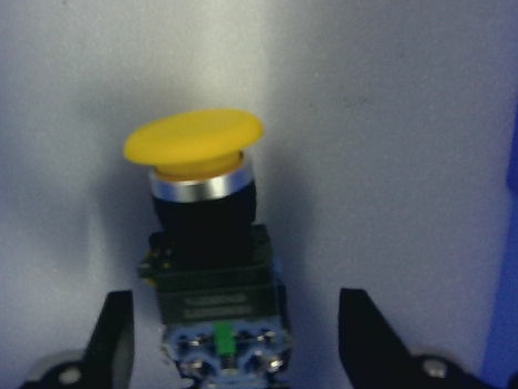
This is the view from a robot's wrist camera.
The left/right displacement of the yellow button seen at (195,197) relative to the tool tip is 12mm left.
